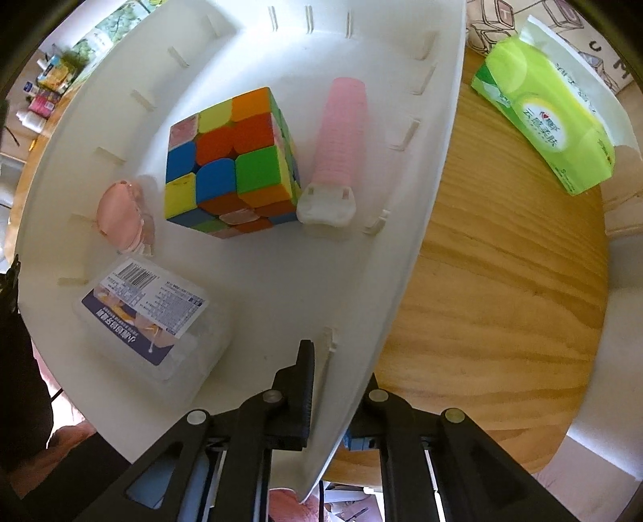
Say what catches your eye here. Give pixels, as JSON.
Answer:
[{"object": "colourful puzzle cube", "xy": [230, 160]}, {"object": "green tissue pack", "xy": [551, 119]}, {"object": "barcode label", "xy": [148, 312]}]

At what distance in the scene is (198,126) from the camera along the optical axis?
0.114 meters

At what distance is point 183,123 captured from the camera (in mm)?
116
